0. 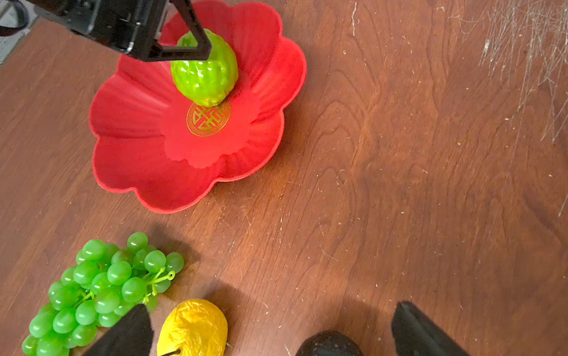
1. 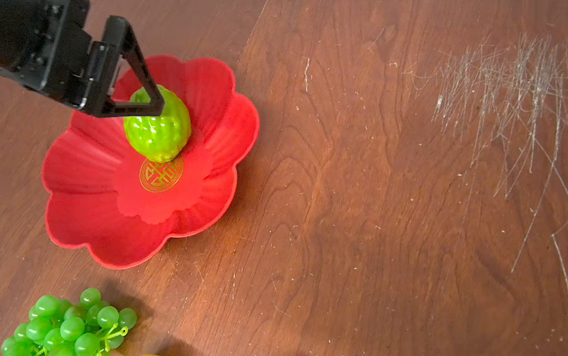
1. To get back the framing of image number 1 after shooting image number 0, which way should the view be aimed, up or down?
Up
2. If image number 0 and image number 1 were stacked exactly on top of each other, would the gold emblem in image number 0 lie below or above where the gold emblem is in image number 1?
Above
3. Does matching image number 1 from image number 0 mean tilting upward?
Yes
